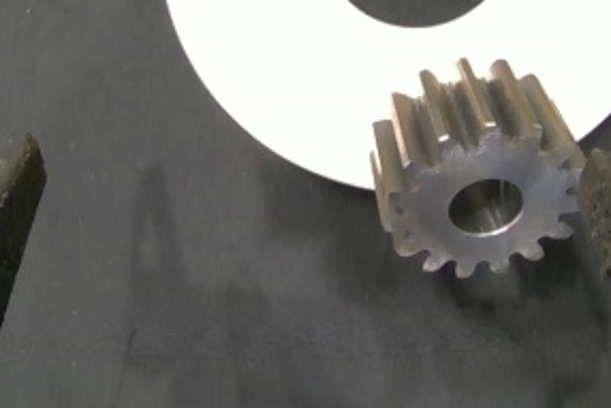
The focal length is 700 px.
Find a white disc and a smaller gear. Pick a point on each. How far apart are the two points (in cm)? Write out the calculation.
White disc: pixel (304, 67), depth: about 18.7 cm
Smaller gear: pixel (479, 159), depth: about 13.8 cm
Offset across the image: about 4.1 cm
Depth offset = 18.7 - 13.8 = 4.9 cm
Straight-line distance = sqrt(offset across the image^2 + depth offset^2) = sqrt(4.1^2 + 4.9^2) = 6.4 cm
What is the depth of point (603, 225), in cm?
11.8
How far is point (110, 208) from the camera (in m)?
0.200
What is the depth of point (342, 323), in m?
0.195
